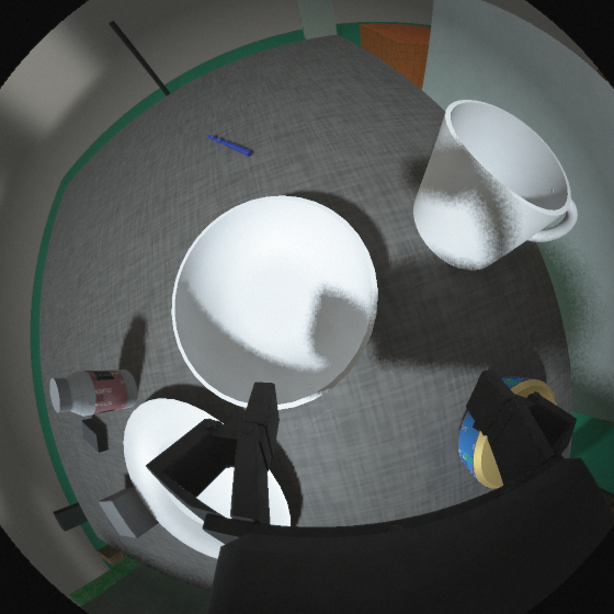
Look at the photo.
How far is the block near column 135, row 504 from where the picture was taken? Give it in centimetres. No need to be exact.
Approx. 15 cm
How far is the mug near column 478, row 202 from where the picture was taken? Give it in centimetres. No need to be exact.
Approx. 9 cm
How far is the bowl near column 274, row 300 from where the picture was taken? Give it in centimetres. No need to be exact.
Approx. 17 cm
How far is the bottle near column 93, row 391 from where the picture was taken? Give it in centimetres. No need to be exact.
Approx. 14 cm
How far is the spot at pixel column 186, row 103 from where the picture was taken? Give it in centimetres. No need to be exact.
Approx. 27 cm
